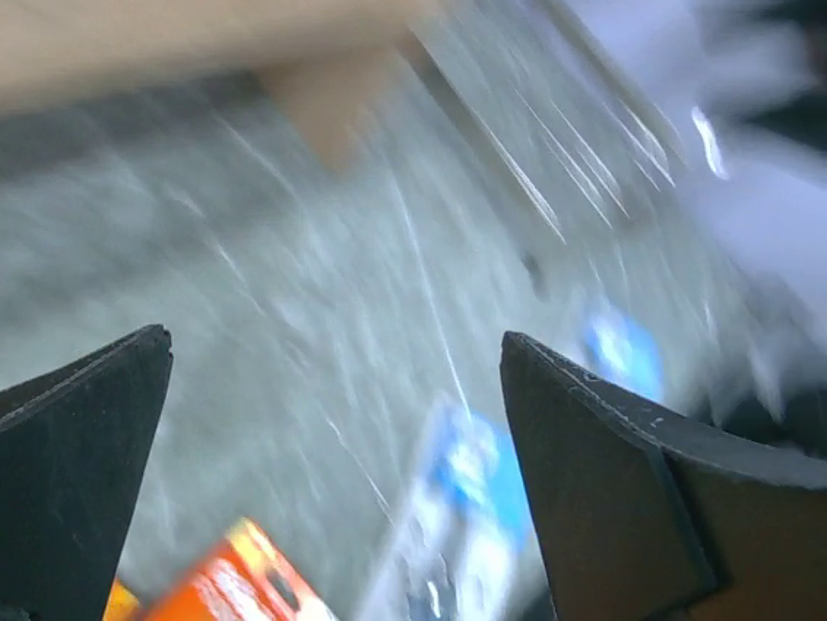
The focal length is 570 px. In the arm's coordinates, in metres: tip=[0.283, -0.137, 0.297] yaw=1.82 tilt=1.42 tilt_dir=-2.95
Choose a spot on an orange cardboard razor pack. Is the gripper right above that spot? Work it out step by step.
Orange cardboard razor pack: at (244, 580)
Going straight down, the gripper lands at: (194, 500)
Offset right in the picture: about 0.036 m
Offset up in the picture: about -0.048 m
Picture right, in the arm's axes = (cos(yaw), sin(yaw)) = (cos(1.82), sin(1.82)) = (-0.247, 0.969)
Picture up, in the arm's axes = (-sin(yaw), cos(yaw)) = (-0.969, -0.247)
Move = offset right * picture right + offset up * picture up = 0.036 * (-0.247, 0.969) + (-0.048) * (-0.969, -0.247) = (0.038, 0.047) m
Goal = tip + move = (0.283, -0.137) + (0.038, 0.047) = (0.321, -0.090) m
Length of the move = sqrt(0.038^2 + 0.047^2) = 0.060 m
Lined up (within 0.02 m)? 0.060 >= 0.02, so no
